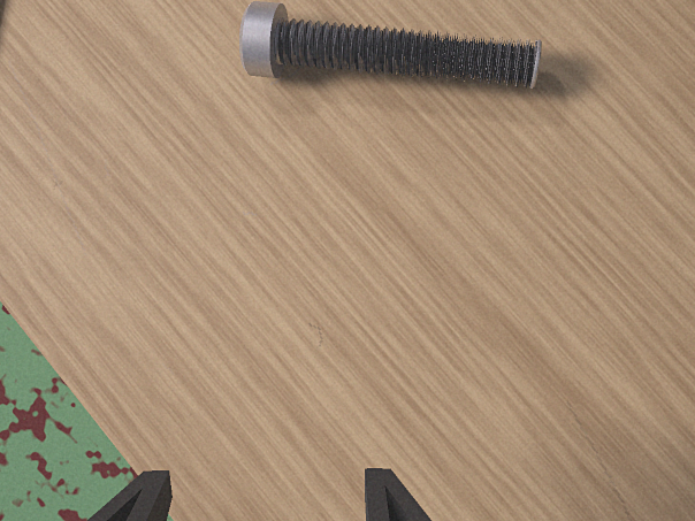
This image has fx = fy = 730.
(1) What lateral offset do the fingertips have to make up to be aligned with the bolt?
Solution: 1.8 centimetres to the right
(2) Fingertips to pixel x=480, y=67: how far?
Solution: Approx. 9.3 centimetres
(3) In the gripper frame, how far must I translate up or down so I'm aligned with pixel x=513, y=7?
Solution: 6.0 centimetres up
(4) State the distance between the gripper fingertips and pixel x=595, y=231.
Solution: Approx. 9.1 centimetres
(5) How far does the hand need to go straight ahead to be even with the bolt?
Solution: Approx. 7.4 centimetres
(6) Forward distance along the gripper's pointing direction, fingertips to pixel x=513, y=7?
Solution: Approx. 8.4 centimetres
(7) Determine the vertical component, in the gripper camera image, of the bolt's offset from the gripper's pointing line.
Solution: 5.2 centimetres up
